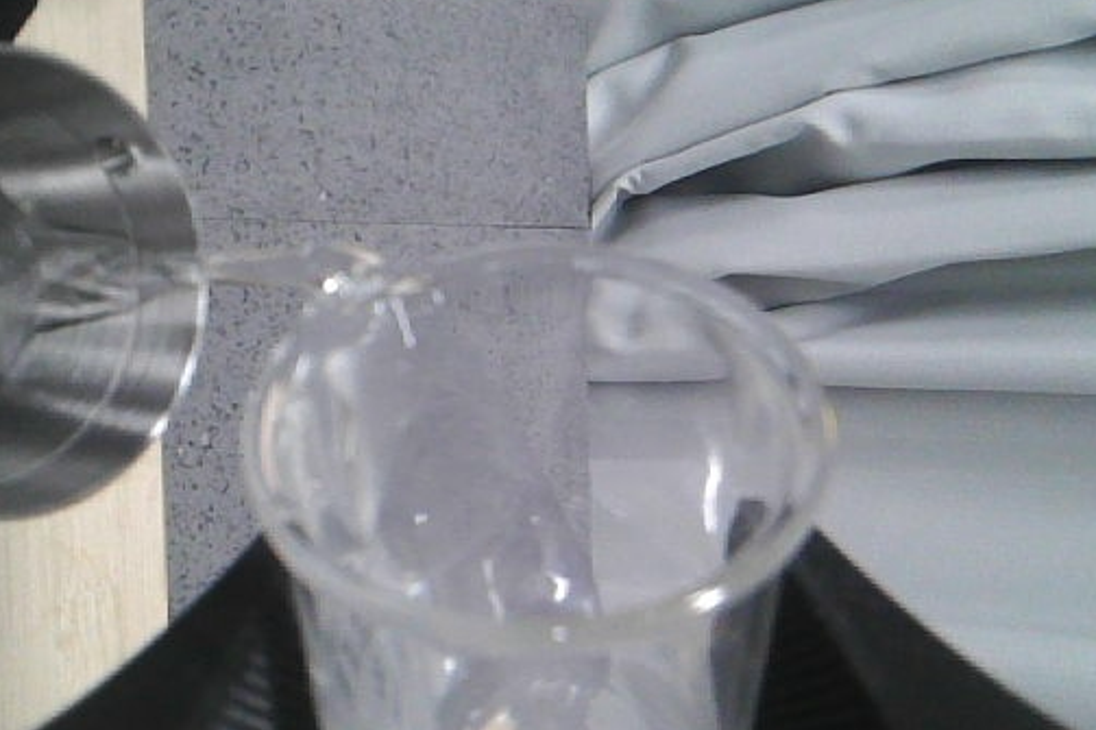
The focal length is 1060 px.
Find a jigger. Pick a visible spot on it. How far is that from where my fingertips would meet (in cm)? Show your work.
Where the fingertips would meet: at (554, 582), depth ≈ 11.7 cm
Jigger: at (25, 293), depth ≈ 12.3 cm
Forward = object depth − fingertip depth = 12.3 − 11.7 = 0.6 cm
Right of the fingertips ≈ -6.1 cm
Down from the fingertips ≈ -3.2 cm
Total distance = √(forward² + right² + down²) = √(0.6² + (-6.1)² + (-3.2)²) = 6.9 cm
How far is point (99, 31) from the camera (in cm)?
28.0
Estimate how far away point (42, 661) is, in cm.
26.1
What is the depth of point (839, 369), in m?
0.523
